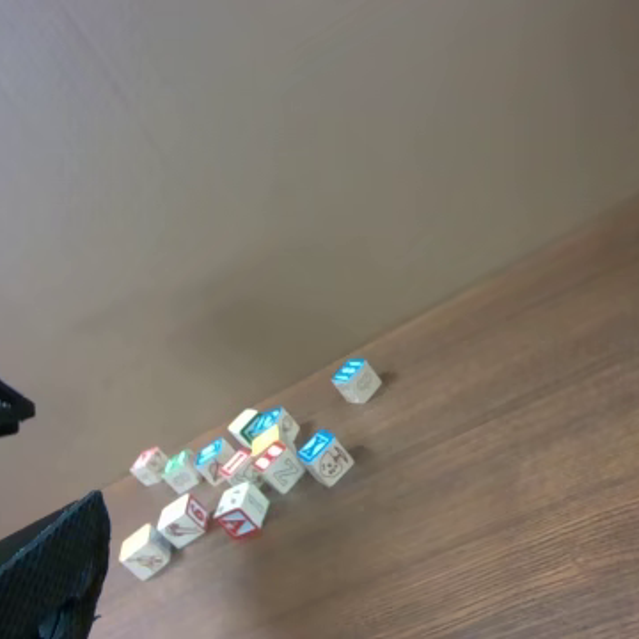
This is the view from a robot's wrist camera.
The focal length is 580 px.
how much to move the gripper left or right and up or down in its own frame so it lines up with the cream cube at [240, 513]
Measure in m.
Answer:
0.120 meters to the left; 0.266 meters down
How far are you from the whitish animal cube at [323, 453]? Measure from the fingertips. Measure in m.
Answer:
0.375 meters
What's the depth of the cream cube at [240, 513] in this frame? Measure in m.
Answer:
0.465 meters
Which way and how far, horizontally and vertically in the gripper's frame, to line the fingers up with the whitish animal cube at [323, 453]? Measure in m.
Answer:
0.052 meters to the left; 0.217 meters down
